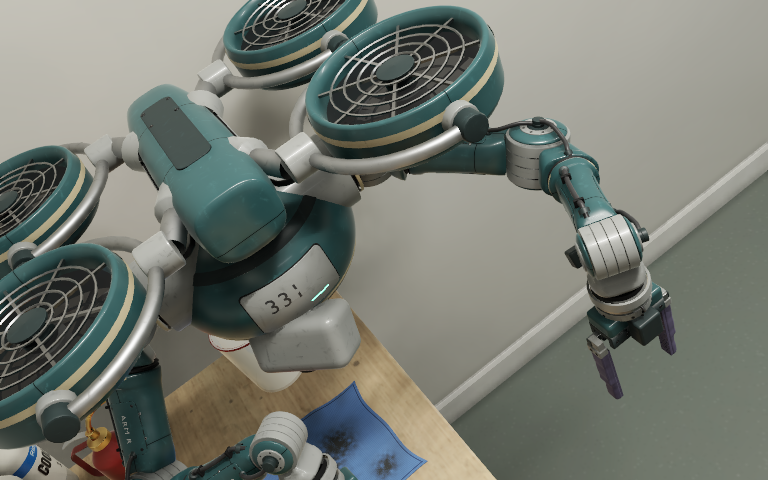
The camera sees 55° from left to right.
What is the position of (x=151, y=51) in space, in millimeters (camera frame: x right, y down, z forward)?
(-410, -332, 1296)

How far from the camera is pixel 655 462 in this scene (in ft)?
6.152

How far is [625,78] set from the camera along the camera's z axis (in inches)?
74.62

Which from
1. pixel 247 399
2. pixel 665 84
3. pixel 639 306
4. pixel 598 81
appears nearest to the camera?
pixel 639 306

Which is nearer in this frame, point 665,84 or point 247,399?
point 247,399

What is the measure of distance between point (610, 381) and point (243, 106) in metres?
0.876

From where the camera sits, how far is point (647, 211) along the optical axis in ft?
7.210

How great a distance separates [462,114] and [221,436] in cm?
78.7

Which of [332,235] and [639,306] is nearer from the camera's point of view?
[639,306]

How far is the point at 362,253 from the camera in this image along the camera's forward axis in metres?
1.740

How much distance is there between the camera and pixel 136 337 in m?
0.738

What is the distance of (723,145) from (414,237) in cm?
108.5

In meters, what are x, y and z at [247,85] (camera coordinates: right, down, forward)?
(-0.195, -0.220, 1.049)

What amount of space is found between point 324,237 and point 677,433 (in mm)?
1365

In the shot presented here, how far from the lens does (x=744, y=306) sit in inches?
81.86

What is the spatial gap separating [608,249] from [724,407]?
54.43 inches

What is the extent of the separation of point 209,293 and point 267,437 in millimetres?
200

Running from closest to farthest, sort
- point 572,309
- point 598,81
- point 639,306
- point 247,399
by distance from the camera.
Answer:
point 639,306, point 247,399, point 598,81, point 572,309

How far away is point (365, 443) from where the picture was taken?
1.153m

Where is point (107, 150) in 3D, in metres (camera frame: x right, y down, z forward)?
(-0.397, -0.128, 1.056)

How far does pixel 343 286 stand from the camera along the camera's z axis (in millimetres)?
1759

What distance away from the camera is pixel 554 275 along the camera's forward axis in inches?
83.65
